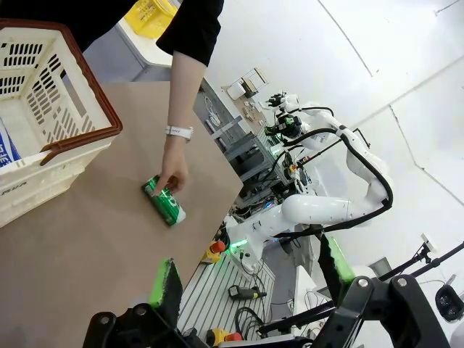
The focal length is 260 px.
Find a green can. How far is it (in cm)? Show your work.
Pixel: (167, 204)
Edges: (148, 179), (178, 222)
Size in the image = √((178 - 148)² + (222 - 179)²) = 52 px
Real size ≈ 13.2 cm
Distance from the camera = focal length × real size / size in the image = 260 × 13.2 / 52 = 66.0 cm
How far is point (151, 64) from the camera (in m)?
1.096
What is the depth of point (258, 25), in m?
3.935
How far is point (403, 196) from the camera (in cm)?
365.2
